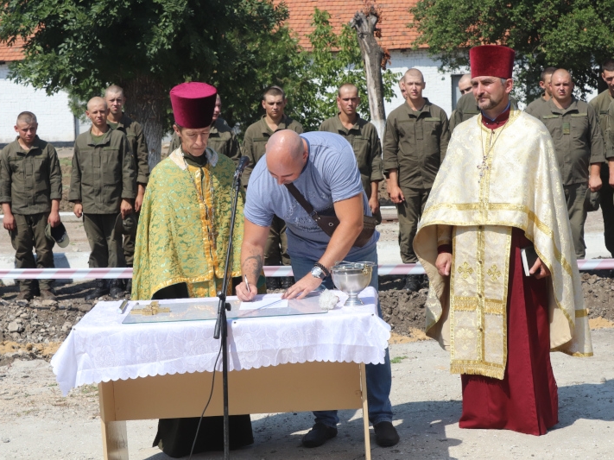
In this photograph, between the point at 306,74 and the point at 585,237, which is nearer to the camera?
the point at 585,237

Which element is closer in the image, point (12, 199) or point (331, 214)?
point (331, 214)

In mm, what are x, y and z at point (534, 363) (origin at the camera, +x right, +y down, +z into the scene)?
(1432, 844, 5784)

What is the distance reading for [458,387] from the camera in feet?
22.6

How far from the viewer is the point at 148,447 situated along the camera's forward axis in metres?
5.90

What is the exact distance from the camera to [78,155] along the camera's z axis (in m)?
10.5

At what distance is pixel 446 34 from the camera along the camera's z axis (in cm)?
2011

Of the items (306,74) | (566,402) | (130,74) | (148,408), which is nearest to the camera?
(148,408)

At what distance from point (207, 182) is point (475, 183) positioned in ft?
5.65

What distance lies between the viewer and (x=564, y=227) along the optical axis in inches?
228

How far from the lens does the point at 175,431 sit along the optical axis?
5664mm

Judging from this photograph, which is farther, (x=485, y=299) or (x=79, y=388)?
(x=79, y=388)

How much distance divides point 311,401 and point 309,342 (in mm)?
501

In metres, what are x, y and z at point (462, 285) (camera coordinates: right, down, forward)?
(1.02, 0.36, 6.00)

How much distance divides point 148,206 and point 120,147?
4873 mm

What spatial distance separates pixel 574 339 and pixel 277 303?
6.73 feet

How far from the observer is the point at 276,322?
4714mm

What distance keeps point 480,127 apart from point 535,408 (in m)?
1.83

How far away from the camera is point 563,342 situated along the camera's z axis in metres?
5.81

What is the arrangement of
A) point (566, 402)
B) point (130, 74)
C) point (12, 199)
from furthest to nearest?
point (130, 74)
point (12, 199)
point (566, 402)

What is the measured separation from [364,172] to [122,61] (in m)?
6.54

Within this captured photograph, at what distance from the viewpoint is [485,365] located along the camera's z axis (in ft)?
19.2

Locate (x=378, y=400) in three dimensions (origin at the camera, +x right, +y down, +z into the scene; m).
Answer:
(0.45, 1.06, 5.73)
